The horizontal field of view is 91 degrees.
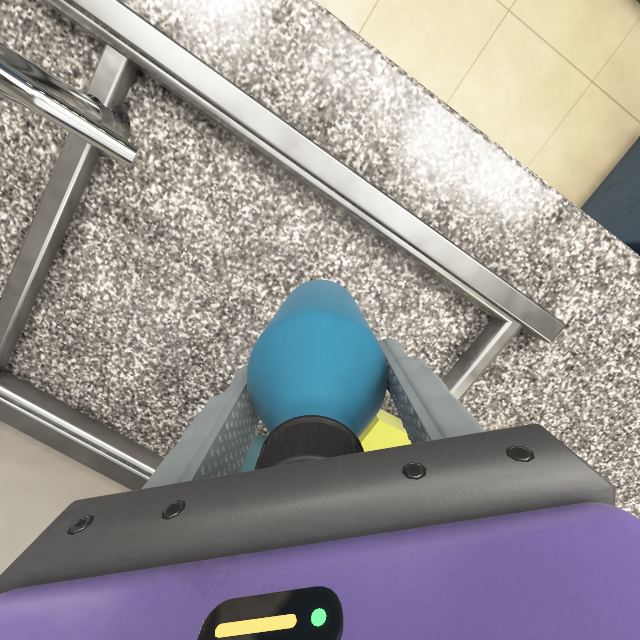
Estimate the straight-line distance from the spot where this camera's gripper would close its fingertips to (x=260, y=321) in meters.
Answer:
0.267

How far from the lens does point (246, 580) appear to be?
47mm

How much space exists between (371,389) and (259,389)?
0.150 ft

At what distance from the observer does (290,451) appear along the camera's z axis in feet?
0.249

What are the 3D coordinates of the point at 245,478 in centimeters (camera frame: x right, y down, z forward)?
(-1.7, 3.6, 7.0)

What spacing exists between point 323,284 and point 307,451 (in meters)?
0.176

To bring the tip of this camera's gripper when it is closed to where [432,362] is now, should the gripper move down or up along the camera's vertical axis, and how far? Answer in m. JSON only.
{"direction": "down", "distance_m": 0.031}

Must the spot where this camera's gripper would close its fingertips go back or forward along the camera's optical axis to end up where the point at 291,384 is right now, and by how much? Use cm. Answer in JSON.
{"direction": "back", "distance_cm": 7.1}

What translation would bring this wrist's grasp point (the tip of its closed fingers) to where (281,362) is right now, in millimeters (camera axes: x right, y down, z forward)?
(-16, -13, -60)

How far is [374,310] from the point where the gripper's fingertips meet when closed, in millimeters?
260

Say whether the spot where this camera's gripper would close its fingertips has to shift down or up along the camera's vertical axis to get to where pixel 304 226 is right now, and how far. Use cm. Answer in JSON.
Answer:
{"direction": "up", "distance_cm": 15.1}

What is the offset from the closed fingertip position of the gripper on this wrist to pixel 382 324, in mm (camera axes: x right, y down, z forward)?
(86, -23, 250)

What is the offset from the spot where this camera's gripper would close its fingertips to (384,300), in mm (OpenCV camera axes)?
(87, -56, 242)

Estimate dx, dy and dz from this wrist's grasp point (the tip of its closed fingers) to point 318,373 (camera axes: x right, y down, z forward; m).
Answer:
(-0.001, -0.010, -0.069)

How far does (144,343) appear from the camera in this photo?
447mm

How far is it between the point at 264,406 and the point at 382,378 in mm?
54

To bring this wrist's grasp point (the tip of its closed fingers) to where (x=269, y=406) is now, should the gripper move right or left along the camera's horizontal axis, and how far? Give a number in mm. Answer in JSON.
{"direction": "left", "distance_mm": 19}

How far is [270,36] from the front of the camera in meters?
0.356

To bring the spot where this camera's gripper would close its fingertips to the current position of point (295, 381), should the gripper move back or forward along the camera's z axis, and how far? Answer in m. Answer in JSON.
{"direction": "back", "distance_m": 0.070}

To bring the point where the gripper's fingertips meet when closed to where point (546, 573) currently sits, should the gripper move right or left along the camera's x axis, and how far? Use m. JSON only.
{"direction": "right", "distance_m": 0.029}
